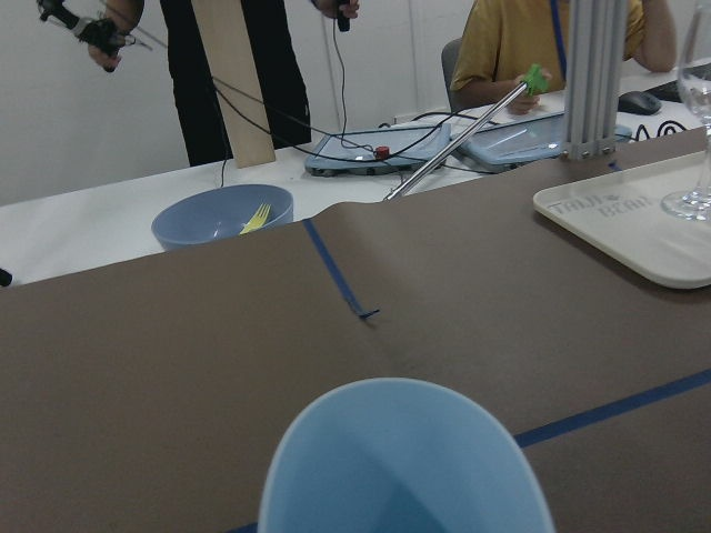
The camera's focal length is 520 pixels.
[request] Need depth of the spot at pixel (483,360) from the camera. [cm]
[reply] 38.3 cm
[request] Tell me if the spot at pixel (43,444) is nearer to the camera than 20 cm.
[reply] no
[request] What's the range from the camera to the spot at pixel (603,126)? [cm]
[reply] 67.2 cm
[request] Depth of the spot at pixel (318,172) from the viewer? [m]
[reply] 1.060 m
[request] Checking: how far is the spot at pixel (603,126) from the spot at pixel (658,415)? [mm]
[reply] 468 mm
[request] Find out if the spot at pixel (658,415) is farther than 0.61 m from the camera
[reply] no
